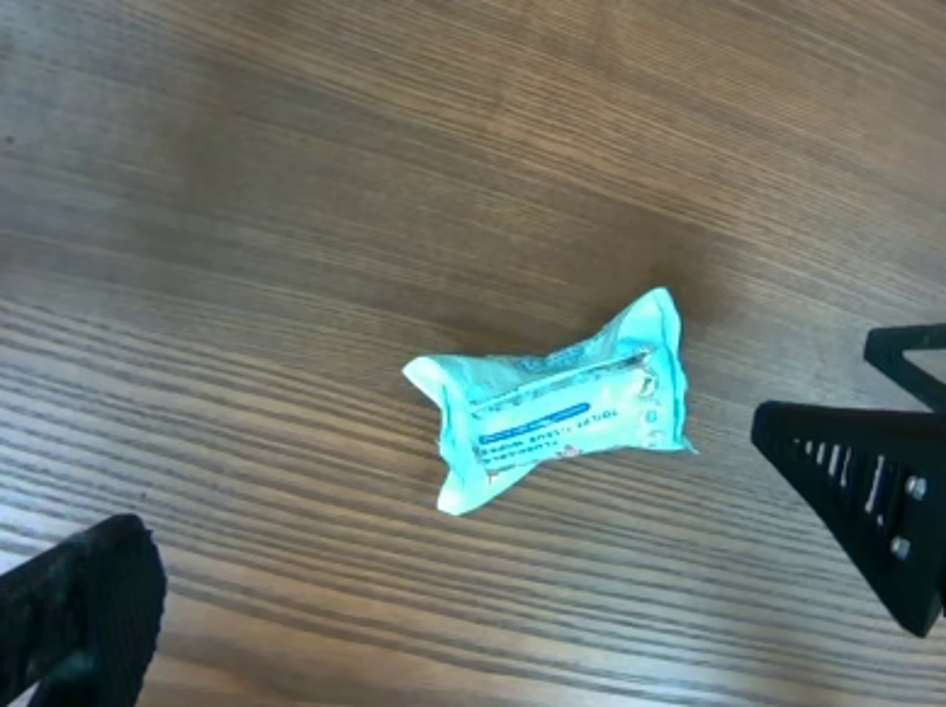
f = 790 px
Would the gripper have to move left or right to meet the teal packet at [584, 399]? Right
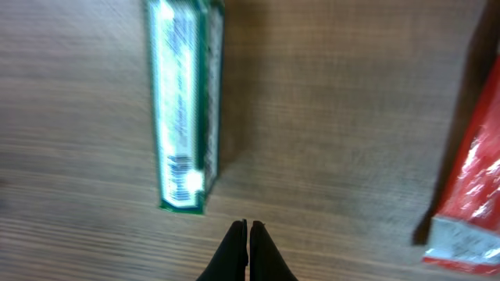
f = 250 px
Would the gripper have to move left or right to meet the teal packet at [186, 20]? Left
